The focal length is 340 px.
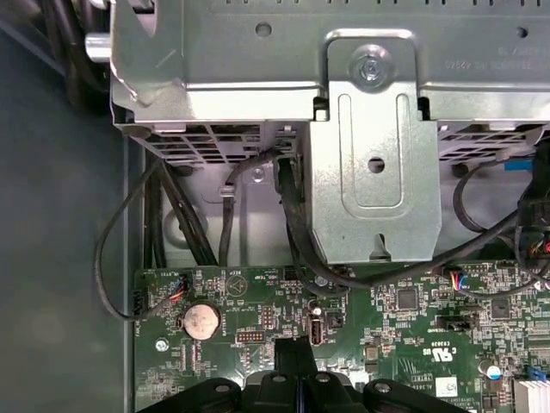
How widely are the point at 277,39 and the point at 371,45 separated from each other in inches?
1.39

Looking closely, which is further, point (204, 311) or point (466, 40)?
point (204, 311)

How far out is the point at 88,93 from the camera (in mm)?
133

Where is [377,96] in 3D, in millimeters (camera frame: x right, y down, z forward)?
(38, -41, 127)

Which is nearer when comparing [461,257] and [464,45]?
[464,45]

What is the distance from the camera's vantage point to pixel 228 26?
12.7cm

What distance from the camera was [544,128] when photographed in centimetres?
14.0

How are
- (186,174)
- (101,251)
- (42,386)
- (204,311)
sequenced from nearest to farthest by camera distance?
(42,386) < (101,251) < (204,311) < (186,174)

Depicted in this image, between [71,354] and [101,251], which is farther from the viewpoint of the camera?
[101,251]

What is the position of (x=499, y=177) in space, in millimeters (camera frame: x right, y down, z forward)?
(150, -20, 227)

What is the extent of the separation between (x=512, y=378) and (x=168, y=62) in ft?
0.823

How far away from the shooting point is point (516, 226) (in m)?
0.202

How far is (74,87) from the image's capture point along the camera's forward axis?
0.419ft

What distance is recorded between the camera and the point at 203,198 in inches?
8.74

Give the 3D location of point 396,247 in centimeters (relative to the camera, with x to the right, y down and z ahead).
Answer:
(4.4, 1.5, 12.4)

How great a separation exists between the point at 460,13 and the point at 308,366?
0.144m

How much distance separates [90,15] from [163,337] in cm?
16.4

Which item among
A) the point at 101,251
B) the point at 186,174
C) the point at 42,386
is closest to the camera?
the point at 42,386

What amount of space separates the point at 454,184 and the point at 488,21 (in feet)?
0.382

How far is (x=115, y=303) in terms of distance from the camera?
0.589 feet

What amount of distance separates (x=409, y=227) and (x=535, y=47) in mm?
86

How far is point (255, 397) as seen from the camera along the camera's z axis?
0.098m

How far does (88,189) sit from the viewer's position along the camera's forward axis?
6.11 inches
